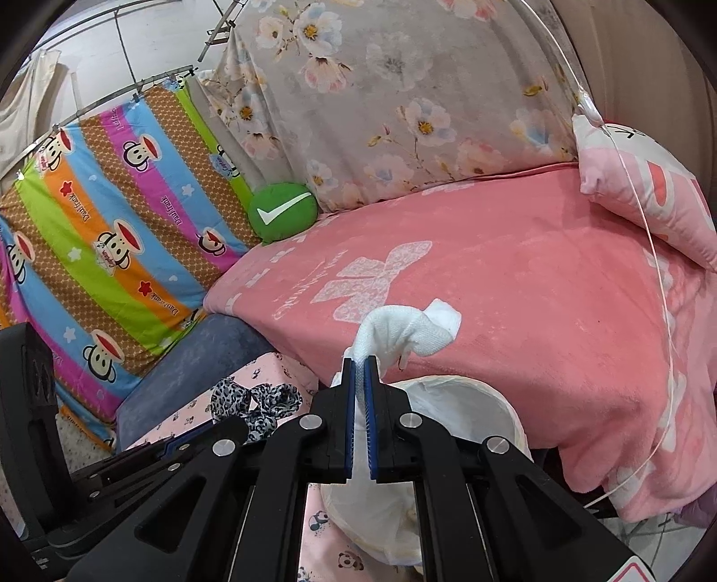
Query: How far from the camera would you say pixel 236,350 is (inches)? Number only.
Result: 34.1
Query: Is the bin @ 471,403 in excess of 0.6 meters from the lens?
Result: no
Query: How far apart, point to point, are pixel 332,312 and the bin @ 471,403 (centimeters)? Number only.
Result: 31.2
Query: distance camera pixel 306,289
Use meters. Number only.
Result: 0.698
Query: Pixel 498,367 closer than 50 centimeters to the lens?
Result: yes
